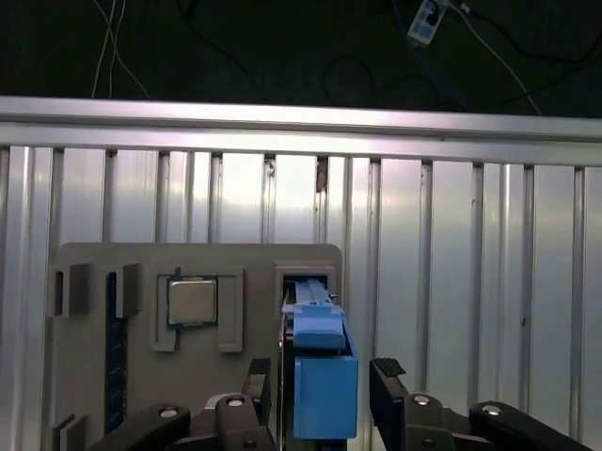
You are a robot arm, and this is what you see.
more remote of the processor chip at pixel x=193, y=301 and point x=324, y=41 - Point x=324, y=41.
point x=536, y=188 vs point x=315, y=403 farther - Point x=536, y=188.
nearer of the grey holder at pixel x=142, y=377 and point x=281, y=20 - The grey holder at pixel x=142, y=377.
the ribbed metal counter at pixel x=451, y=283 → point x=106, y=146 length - 28.3 cm.
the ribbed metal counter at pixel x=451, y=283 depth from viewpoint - 28.4 cm.
